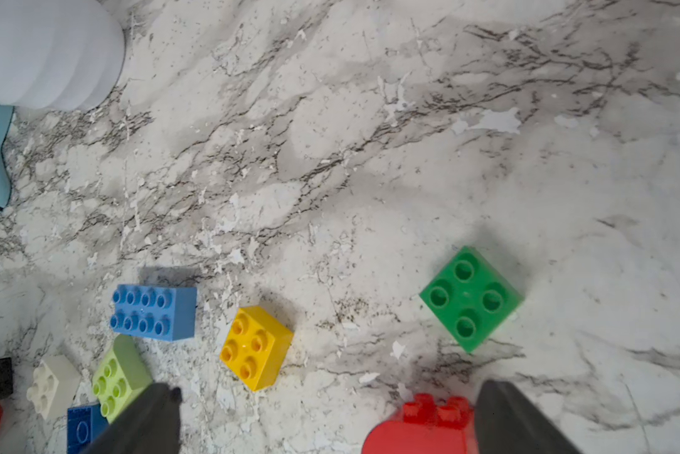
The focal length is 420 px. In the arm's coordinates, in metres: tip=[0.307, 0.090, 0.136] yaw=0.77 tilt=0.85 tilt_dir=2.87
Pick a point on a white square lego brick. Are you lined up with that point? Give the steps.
White square lego brick: pixel (56, 378)
Going straight down, the gripper lands at: (455, 343)
Gap right in the image ~ -0.314 m
Gap up in the image ~ -0.044 m
Image right, in the arm's axes = (cos(yaw), sin(yaw)) = (cos(0.77), sin(0.77)) = (0.718, 0.696)
Image up, in the arm's axes = (-sin(yaw), cos(yaw)) = (-0.696, 0.718)
Move = gap right * image right + gap up * image up = -0.314 * (0.718, 0.696) + (-0.044) * (-0.696, 0.718) = (-0.195, -0.250) m
Goal = tip + move = (0.307, 0.090) + (-0.195, -0.250) = (0.112, -0.160) m
Length of the move = sqrt((-0.195)**2 + (-0.250)**2) = 0.317 m
Lined up (within 0.02 m)? 0.317 >= 0.02, so no
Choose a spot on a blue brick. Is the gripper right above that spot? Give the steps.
Blue brick: pixel (152, 312)
Going straight down, the gripper lands at: (455, 343)
Gap right in the image ~ -0.199 m
Gap up in the image ~ 0.008 m
Image right, in the arm's axes = (cos(yaw), sin(yaw)) = (cos(0.77), sin(0.77)) = (0.718, 0.696)
Image up, in the arm's axes = (-sin(yaw), cos(yaw)) = (-0.696, 0.718)
Move = gap right * image right + gap up * image up = -0.199 * (0.718, 0.696) + 0.008 * (-0.696, 0.718) = (-0.148, -0.133) m
Goal = tip + move = (0.307, 0.090) + (-0.148, -0.133) = (0.159, -0.043) m
Length of the move = sqrt((-0.148)**2 + (-0.133)**2) = 0.199 m
Lined up (within 0.02 m)? 0.199 >= 0.02, so no
